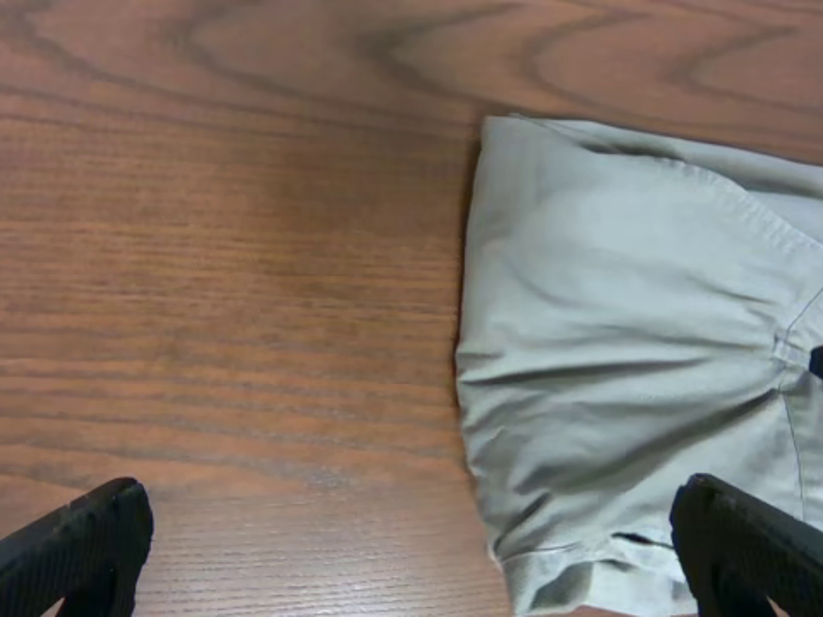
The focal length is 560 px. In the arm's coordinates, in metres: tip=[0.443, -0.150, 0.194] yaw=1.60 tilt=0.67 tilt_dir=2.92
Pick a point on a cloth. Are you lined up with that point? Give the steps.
Cloth: pixel (678, 259)
Going straight down, the gripper lands at: (338, 445)
Offset right in the picture: about 0.189 m
Offset up in the picture: about 0.105 m
Picture right, in the arm's axes = (cos(yaw), sin(yaw)) = (cos(1.60), sin(1.60)) = (-0.029, 1.000)
Picture up, in the arm's axes = (-sin(yaw), cos(yaw)) = (-1.000, -0.029)
Move = offset right * picture right + offset up * picture up = 0.189 * (-0.029, 1.000) + 0.105 * (-1.000, -0.029) = (-0.110, 0.186) m
Target = tip + move = (0.443, -0.150) + (-0.110, 0.186) = (0.333, 0.036) m
Distance to move = sqrt((-0.110)^2 + 0.186^2) = 0.216 m
Lined up (within 0.02 m)? 0.216 >= 0.02, so no
